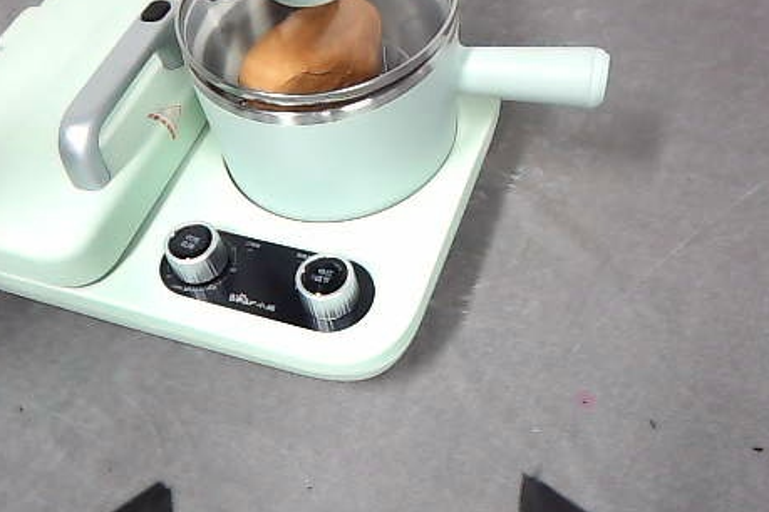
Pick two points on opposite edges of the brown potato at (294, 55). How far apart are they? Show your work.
Real span ≈ 8.5 cm
Edge pixels: (240, 73), (381, 29)
Span in pixels = √((381 - 240)² + (73 - 29)²) = 148 px
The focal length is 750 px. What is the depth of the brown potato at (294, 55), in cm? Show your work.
Distance = focal length × real span / span in pixels = 750 × 8.5 / 148 = 43.1 cm
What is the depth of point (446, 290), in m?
0.48
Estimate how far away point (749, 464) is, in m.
0.40
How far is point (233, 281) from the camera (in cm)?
44.0
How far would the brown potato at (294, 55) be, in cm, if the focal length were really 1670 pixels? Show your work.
Distance = focal length × real span / span in pixels = 1670 × 8.5 / 148 = 95.9 cm
